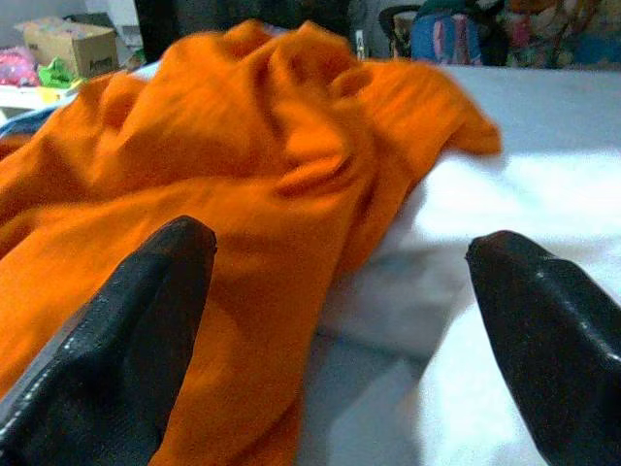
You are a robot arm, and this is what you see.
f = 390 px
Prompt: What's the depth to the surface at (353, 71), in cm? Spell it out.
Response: Twenty centimetres

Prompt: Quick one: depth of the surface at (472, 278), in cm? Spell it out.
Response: Ten centimetres

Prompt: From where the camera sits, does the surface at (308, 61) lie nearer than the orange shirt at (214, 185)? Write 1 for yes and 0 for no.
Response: 0

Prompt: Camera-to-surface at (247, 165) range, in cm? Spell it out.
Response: Fifteen centimetres

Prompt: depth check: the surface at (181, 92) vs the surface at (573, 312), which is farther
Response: The surface at (181, 92)

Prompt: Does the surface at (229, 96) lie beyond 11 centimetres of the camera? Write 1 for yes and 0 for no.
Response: 1

